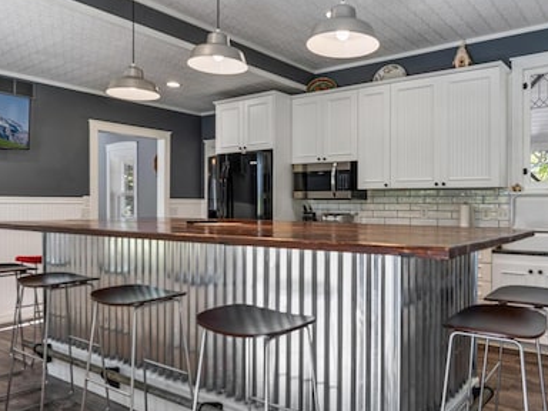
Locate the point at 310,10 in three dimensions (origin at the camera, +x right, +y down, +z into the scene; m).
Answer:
(0.31, -1.54, 3.80)

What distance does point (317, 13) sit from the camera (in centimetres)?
383

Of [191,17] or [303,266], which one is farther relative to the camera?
[191,17]

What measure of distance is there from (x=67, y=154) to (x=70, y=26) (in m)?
2.15

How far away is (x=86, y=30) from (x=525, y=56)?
3.56m

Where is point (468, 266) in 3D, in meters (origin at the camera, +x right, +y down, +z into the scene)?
(1.01, 0.31, 2.29)

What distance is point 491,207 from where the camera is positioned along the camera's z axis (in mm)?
4051

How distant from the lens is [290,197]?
17.0 feet

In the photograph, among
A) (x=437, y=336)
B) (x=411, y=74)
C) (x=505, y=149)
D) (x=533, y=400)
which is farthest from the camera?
(x=411, y=74)

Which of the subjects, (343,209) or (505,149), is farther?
(343,209)

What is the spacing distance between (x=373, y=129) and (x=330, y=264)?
9.73 feet

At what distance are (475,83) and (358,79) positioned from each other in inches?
56.6

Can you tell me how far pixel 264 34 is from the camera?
436 cm

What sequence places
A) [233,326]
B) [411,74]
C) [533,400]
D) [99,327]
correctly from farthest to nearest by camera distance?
[411,74] > [99,327] > [533,400] > [233,326]

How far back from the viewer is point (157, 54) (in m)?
4.27

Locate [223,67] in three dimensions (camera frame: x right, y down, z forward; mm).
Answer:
(-301, -855, 3054)

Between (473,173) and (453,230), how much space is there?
2.09 meters

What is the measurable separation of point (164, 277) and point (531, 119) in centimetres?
323

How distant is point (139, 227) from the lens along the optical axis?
2.57 meters

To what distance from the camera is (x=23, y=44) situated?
4.24 m

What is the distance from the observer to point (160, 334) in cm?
262

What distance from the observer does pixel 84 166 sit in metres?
5.73

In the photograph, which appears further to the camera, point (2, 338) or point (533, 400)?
point (2, 338)
